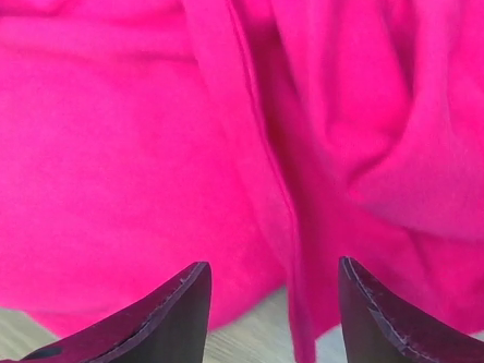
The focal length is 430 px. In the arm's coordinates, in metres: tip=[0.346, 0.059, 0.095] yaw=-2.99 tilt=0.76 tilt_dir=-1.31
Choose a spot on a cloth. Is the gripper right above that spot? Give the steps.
Cloth: at (262, 115)
Going straight down, the gripper lands at: (286, 242)
Offset right in the picture: about -0.009 m
Offset up in the picture: about 0.055 m
Picture right, in the arm's axes = (cos(yaw), sin(yaw)) = (cos(-2.99), sin(-2.99)) = (-0.989, -0.151)
Picture up, in the arm's axes = (-sin(yaw), cos(yaw)) = (0.151, -0.989)
Move = offset right * picture right + offset up * picture up = -0.009 * (-0.989, -0.151) + 0.055 * (0.151, -0.989) = (0.017, -0.053) m
Target = tip + move = (0.346, 0.059) + (0.017, -0.053) = (0.363, 0.006) m
Length of the move = sqrt(0.017^2 + (-0.053)^2) = 0.056 m
Lined up (within 0.02 m)? 0.056 >= 0.02, so no
